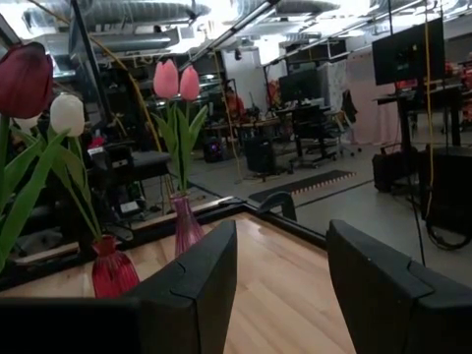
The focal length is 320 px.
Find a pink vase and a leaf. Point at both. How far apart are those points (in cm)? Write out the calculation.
Pink vase: pixel (115, 276), depth ~ 45.8 cm
Leaf: pixel (28, 196), depth ~ 20.5 cm
Offset in the image plane ~ 14.1 cm
Depth offset = 45.8 - 20.5 = 25.3 cm
Distance = sqrt(offset in the image plane**2 + depth offset**2) = sqrt(14.1**2 + 25.3**2) = 29.0 cm
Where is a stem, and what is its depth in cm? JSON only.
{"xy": [3, 133], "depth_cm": 19.1}
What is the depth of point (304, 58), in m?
5.204
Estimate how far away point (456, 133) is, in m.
2.711
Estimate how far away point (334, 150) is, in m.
5.090
